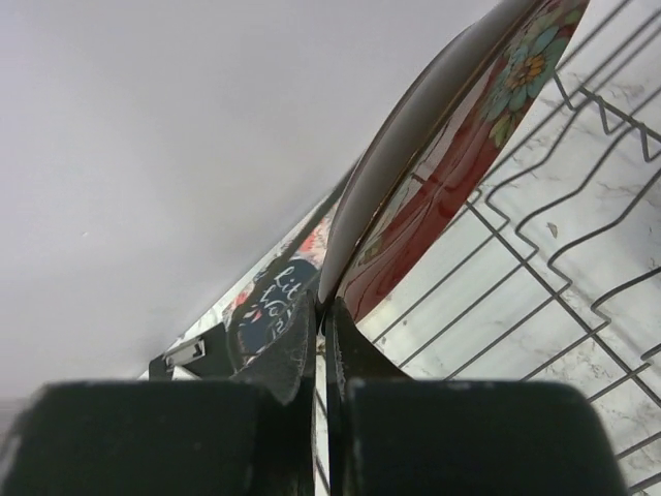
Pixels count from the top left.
depth of pixel column 73, row 191
Use inches. Leave out the unit.

13.0

Checking: how far is pixel column 218, row 71 from my camera right now, in inches? Leave out the unit.

11.6

If I drew a straight line from pixel column 280, row 443 to pixel column 218, row 71, how long would it be, in inches? Leave out the unit.

11.8

